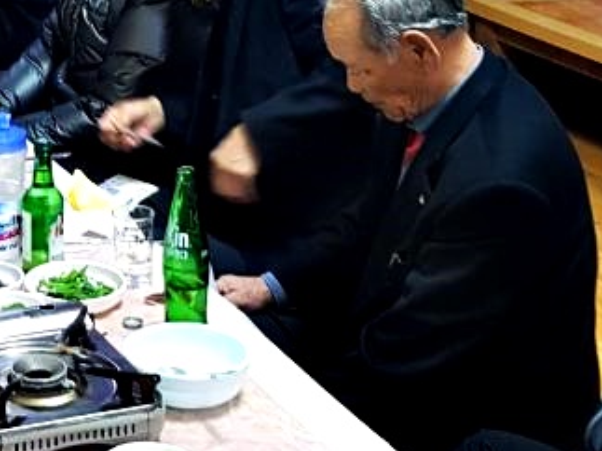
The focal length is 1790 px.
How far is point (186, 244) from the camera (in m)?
2.463
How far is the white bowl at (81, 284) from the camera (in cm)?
251.4
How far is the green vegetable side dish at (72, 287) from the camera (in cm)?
247.4
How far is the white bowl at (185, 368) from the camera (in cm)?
228.1
